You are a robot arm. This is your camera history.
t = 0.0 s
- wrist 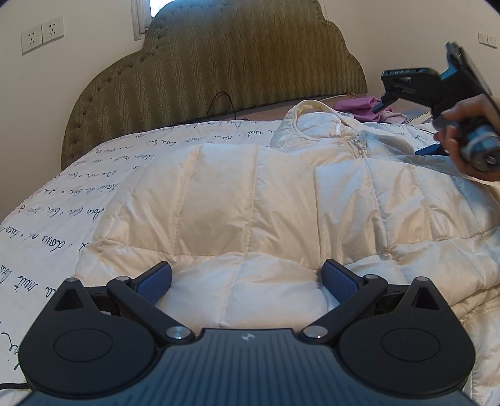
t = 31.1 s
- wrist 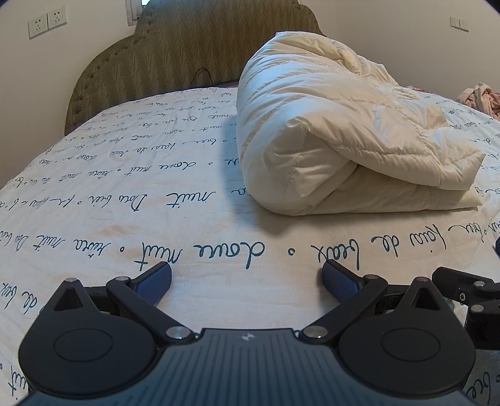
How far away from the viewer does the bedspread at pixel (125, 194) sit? 0.227 meters
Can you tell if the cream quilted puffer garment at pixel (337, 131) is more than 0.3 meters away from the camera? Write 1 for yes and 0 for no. 0
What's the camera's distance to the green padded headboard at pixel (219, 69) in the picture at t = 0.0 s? 0.856 meters
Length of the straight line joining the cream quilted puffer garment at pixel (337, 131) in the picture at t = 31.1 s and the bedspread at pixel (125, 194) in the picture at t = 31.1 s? 0.212 meters
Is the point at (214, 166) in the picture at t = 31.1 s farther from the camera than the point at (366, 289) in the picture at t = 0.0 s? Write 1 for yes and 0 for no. 1
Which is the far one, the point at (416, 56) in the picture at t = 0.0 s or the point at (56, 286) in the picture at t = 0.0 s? the point at (416, 56) in the picture at t = 0.0 s
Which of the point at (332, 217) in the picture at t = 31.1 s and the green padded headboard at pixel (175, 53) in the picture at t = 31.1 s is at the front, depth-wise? the point at (332, 217) in the picture at t = 31.1 s
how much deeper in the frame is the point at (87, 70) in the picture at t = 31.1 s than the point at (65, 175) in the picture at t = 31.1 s 0.369 meters
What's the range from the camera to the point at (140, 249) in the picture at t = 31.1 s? 0.163 meters
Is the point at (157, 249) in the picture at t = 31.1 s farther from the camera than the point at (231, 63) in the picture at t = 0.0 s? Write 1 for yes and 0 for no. 0
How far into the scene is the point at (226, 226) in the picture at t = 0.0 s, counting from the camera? 0.161 meters
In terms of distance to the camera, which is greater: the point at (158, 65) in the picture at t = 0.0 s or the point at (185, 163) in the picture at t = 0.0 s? the point at (158, 65) in the picture at t = 0.0 s
